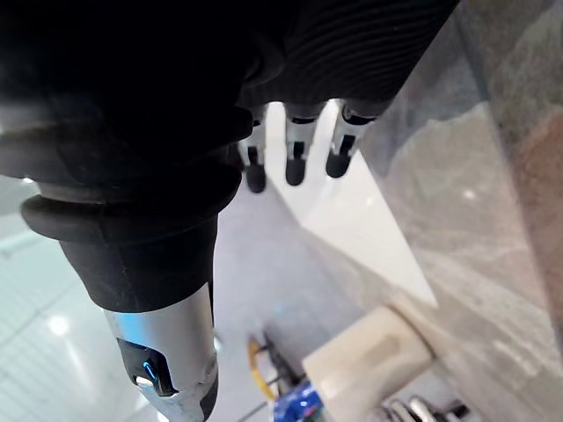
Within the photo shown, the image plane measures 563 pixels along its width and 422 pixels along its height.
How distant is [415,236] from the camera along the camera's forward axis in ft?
0.673

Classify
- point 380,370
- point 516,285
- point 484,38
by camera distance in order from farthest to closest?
point 380,370
point 516,285
point 484,38

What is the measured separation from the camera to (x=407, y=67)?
0.079 m

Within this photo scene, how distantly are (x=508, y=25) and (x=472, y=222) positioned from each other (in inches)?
3.56

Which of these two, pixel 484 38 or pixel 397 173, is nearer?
pixel 484 38

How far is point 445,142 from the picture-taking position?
4.94 inches

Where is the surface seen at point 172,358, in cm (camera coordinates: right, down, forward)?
(-3.0, 3.9, 7.8)

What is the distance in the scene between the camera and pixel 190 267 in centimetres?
6.8

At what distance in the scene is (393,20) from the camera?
0.061 meters

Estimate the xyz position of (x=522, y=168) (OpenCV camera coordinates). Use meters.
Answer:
(0.101, -0.023, 0.108)

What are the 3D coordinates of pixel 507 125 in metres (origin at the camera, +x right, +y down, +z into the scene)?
(0.089, -0.038, 0.102)

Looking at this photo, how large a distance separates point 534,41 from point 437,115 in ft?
0.126

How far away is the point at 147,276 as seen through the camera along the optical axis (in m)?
0.063

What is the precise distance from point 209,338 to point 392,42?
0.100 metres

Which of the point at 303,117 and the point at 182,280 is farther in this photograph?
the point at 303,117

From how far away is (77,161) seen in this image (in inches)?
1.66

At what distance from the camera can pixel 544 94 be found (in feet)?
0.312

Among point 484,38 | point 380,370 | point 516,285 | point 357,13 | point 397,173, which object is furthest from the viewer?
point 380,370

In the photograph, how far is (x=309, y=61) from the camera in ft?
0.240

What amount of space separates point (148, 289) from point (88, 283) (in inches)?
0.57

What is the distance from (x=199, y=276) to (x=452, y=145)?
0.125 meters

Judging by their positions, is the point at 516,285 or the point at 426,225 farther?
the point at 426,225
